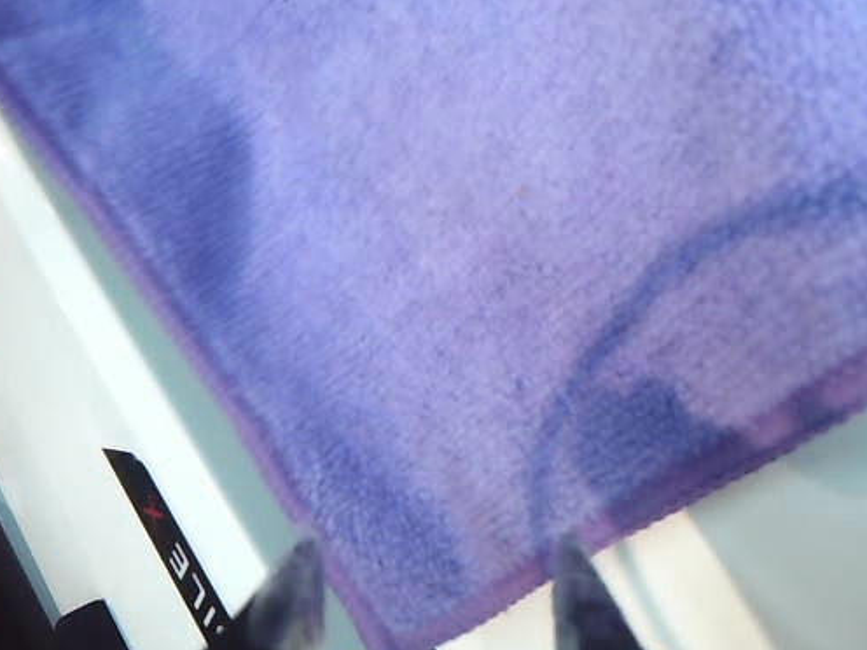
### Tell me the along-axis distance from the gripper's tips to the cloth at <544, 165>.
63 millimeters.

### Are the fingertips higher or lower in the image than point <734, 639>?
Higher.

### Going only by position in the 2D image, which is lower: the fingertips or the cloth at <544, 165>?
The fingertips.

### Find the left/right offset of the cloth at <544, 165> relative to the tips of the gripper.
12 millimeters right.

